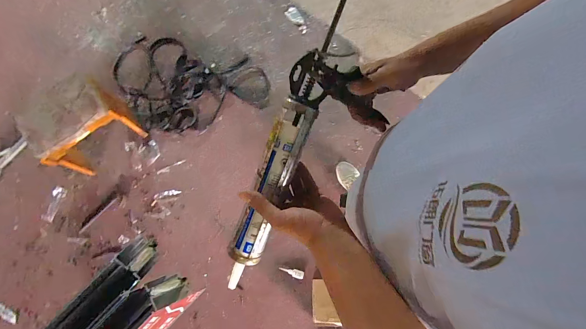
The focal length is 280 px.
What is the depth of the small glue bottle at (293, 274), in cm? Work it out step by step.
Edge pixels: (278, 267), (303, 276)
Actual size ≈ 13.4 cm
Apparent size = sqrt((303 - 278)^2 + (276 - 267)^2) = 27 px
Distance from the camera = focal length * actual size / apparent size = 280 * 13.4 / 27 = 139.0 cm
